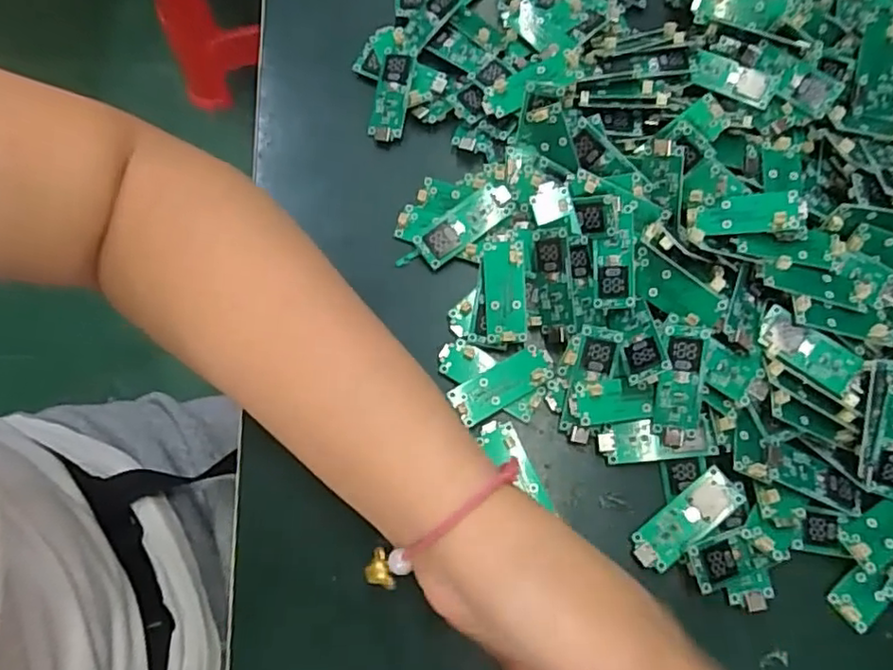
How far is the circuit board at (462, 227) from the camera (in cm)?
30.9
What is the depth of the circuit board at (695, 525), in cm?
26.8
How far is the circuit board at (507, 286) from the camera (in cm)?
29.5
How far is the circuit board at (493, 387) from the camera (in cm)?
28.7
